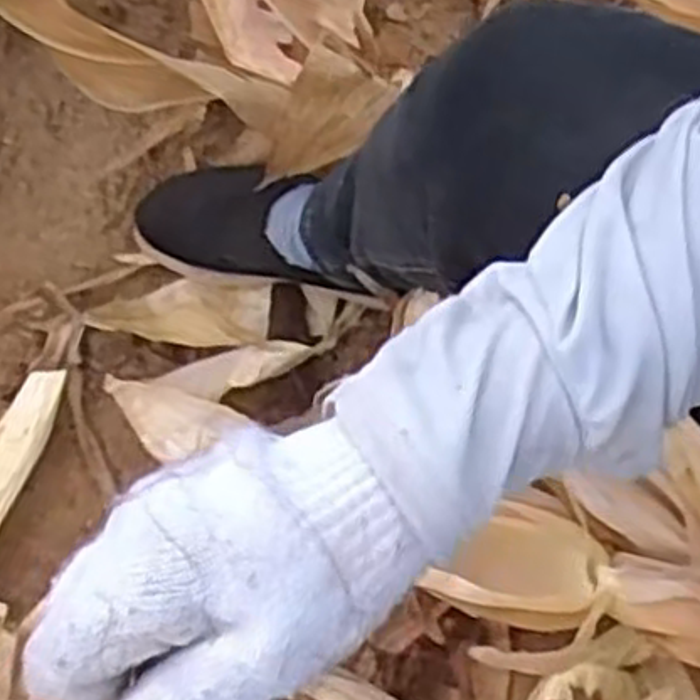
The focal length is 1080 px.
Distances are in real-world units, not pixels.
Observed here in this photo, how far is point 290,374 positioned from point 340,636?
1.688 feet

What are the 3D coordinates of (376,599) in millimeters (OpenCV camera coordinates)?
(9, 73, 338)

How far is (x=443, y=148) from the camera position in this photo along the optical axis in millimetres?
449

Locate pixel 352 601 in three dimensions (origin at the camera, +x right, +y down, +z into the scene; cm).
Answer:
(0.2, 7.2, 33.5)

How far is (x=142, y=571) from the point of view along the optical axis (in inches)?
12.90

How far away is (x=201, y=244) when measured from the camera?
0.866 m

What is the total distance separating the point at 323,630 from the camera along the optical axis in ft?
1.097

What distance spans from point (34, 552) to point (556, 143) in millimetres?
597

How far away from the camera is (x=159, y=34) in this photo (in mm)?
946

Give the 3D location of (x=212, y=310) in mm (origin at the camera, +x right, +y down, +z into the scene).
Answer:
(-107, -34, 887)

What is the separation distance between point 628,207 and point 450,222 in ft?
0.344

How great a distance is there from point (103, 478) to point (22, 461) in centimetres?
6.8

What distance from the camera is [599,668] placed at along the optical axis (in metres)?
0.750

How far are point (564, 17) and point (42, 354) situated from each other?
1.943 feet

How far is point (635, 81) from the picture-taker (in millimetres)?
391

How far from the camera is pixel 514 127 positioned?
1.330ft

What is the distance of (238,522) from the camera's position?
0.330 m

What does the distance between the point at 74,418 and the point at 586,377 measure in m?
0.615
